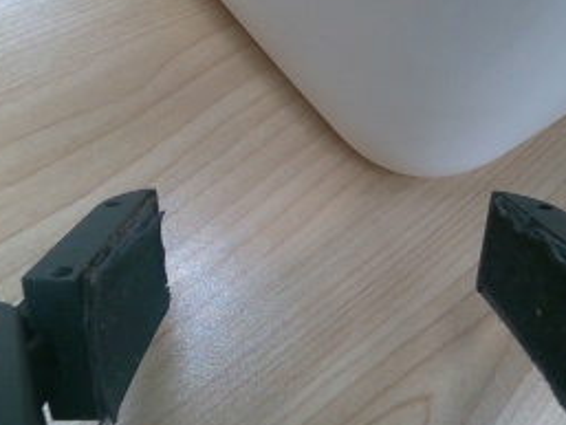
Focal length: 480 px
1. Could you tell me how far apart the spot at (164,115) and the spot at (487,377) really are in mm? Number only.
121
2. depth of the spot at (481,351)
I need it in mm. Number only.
129
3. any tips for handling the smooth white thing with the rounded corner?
Its visible part looks wider than the jaw opening, so look for a rim or thin edge to pinch rather than grabbing the whole body.
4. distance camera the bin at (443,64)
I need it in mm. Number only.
107
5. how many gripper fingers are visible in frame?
Two gripper fingers are visible.
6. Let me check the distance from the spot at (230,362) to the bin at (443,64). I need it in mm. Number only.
87
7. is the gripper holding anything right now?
No, nothing between the jaws.
